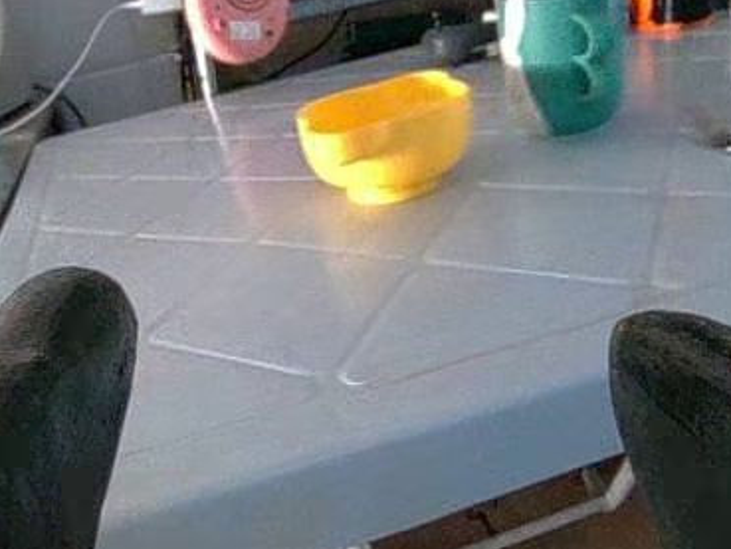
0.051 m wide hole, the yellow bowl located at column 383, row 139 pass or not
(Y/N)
N
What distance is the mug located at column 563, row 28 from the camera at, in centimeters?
~47 cm
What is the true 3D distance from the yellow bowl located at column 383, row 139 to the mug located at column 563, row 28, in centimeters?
~14 cm
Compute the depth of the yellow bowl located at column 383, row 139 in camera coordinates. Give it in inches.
~17 in
